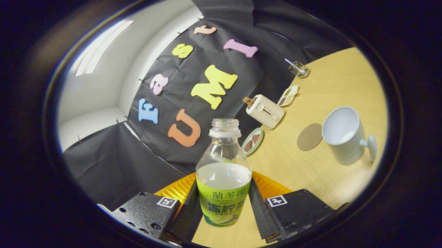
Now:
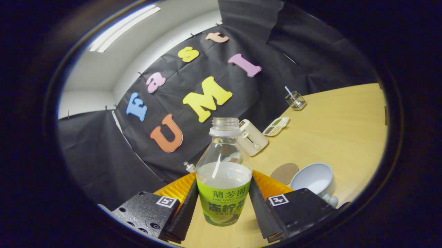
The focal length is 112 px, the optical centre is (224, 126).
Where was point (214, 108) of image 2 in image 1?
[223, 93]
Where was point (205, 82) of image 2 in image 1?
[207, 71]
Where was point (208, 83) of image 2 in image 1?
[211, 72]
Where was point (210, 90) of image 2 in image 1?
[214, 77]
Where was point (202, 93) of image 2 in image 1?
[208, 81]
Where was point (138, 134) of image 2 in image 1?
[155, 137]
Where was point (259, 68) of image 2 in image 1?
[255, 48]
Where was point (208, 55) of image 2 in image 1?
[203, 47]
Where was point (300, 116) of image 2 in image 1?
[308, 82]
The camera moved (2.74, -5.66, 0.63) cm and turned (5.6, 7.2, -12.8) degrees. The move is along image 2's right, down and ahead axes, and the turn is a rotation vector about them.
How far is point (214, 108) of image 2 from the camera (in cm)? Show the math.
Same point in image 1: (223, 93)
Lens distortion: too large to triangulate
Depth by eye ~ 83.3 cm
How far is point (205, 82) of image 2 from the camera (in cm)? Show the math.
Same point in image 1: (207, 71)
Lens distortion: too large to triangulate
Depth by eye ~ 84.0 cm
